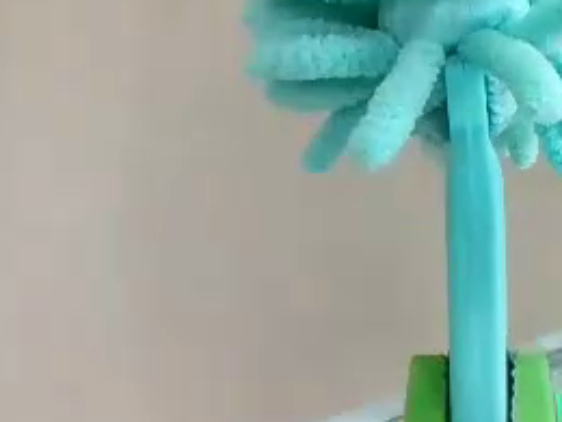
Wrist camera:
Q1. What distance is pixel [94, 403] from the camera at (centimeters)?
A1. around 42.8 centimeters

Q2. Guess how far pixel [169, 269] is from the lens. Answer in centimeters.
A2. around 46.8 centimeters

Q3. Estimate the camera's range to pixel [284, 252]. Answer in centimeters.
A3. around 52.6 centimeters

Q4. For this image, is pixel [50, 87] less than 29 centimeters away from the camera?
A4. no

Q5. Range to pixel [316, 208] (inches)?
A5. around 21.5 inches

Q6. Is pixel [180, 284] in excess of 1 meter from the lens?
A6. no

